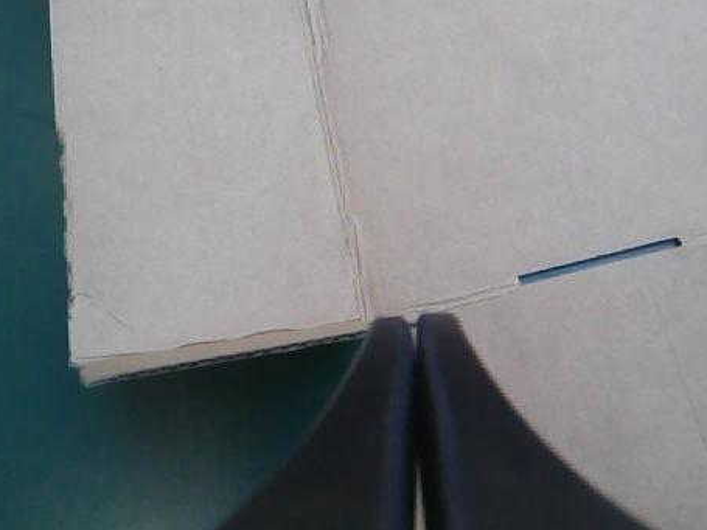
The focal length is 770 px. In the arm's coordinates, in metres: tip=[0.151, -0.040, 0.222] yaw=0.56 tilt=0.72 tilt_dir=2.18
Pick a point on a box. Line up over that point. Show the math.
Box: at (538, 70)
Going straight down, the gripper lands at: (436, 416)
Gap right in the picture ≈ 0.045 m
Gap up in the picture ≈ 0.129 m
Picture right, in the arm's axes = (cos(yaw), sin(yaw)) = (cos(0.56), sin(0.56)) = (0.847, 0.531)
Picture up, in the arm's axes = (-sin(yaw), cos(yaw)) = (-0.531, 0.847)
Move = gap right · picture right + gap up · picture up = 0.045 · (0.847, 0.531) + 0.129 · (-0.531, 0.847) = (-0.030, 0.133) m
Goal = tip + move = (0.151, -0.040) + (-0.030, 0.133) = (0.121, 0.093) m
Length of the move = √((-0.030)² + 0.133²) = 0.136 m
Lined up to begin with (within 0.02 m)? 0.136 ≥ 0.02, so no
